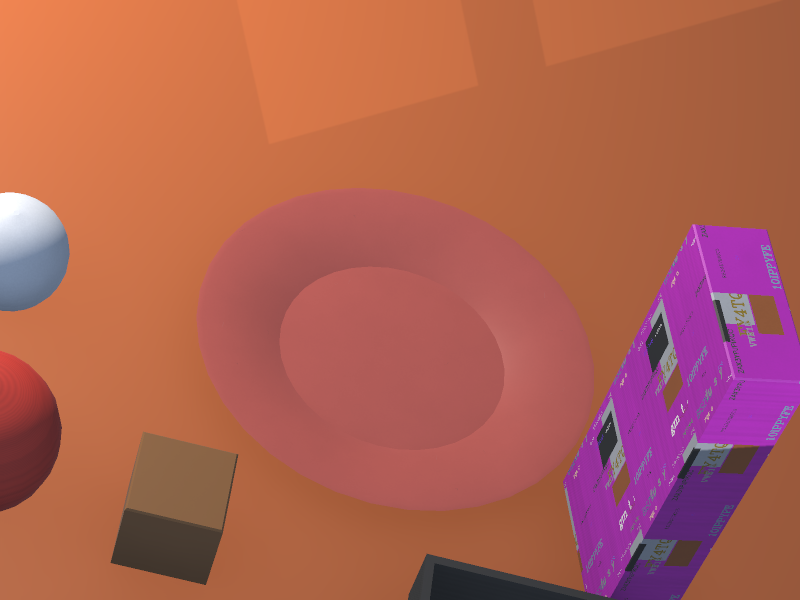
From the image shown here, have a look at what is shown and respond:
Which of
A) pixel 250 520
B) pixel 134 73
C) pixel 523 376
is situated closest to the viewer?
pixel 250 520

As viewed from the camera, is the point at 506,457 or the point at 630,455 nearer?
the point at 630,455

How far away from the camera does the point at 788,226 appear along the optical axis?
130.6 cm

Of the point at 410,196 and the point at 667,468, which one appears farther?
the point at 410,196

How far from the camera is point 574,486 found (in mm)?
1135

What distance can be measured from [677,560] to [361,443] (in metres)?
0.17

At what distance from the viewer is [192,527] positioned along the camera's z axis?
1032mm

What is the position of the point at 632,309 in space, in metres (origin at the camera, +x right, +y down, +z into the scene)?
(0.122, 0.005, 1.237)

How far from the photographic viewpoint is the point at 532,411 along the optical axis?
116.2 cm

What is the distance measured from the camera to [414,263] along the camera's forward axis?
121.2 cm

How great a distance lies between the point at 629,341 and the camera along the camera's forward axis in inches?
48.11

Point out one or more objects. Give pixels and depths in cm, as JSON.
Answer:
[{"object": "cube", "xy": [175, 508], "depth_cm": 103.4}]

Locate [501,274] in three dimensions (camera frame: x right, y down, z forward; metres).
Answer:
(0.052, -0.013, 1.214)

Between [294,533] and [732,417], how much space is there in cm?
22.8

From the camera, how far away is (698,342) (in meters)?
0.99

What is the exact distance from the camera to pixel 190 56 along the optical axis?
1.28m

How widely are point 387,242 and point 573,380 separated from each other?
122 millimetres

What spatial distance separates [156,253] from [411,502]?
0.629ft
